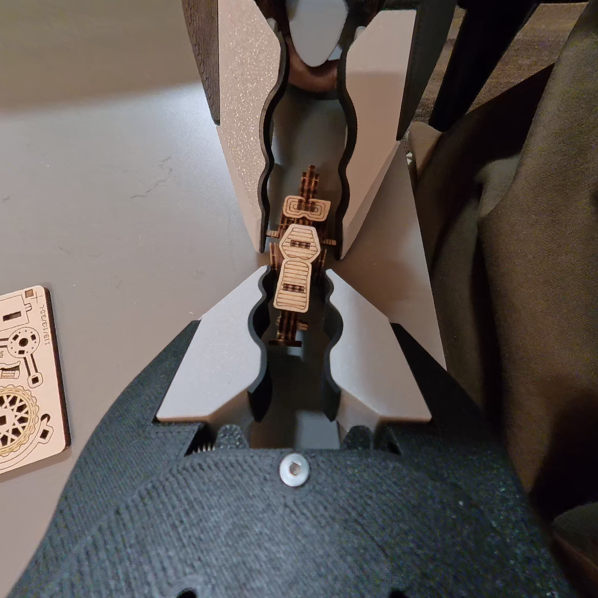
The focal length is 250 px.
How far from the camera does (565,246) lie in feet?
0.37

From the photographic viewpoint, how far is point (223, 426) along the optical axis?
0.209 feet

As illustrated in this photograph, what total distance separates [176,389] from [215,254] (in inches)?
3.94

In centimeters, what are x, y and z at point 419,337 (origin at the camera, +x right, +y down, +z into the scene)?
(7.1, 2.3, 14.9)

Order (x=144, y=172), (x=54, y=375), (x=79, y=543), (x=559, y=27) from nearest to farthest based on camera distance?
(x=79, y=543), (x=54, y=375), (x=144, y=172), (x=559, y=27)

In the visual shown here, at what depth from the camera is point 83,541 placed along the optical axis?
44mm

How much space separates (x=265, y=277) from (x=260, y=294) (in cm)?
1.4

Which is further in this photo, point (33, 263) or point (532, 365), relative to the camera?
point (33, 263)

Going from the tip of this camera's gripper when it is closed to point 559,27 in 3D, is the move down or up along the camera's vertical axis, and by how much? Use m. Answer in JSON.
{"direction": "up", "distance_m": 1.224}

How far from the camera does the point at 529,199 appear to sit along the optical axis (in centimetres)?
12.2

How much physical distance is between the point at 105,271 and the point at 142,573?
0.505ft

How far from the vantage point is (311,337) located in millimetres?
146

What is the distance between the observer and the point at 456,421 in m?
0.06

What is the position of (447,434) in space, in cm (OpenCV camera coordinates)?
(3.6, 3.3, 6.0)

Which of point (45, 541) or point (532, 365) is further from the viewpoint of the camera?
point (532, 365)

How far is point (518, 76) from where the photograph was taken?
108.2 cm

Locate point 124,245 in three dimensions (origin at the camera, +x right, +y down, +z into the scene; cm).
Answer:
(-10.6, -3.3, 15.2)

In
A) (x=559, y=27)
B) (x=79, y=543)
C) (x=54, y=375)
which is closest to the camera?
(x=79, y=543)

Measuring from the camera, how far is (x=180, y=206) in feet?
0.52

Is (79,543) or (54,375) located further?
(54,375)

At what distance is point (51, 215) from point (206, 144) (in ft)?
0.34

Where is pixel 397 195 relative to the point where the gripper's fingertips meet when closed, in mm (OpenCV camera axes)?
(66, -56, 16)

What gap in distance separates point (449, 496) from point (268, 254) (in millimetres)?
135

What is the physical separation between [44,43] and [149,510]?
30.2 cm

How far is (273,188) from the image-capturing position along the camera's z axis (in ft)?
0.54

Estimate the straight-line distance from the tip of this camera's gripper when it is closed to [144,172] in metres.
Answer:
0.12

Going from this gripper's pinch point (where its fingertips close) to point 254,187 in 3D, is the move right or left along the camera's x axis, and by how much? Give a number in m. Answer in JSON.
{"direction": "left", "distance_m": 0.022}
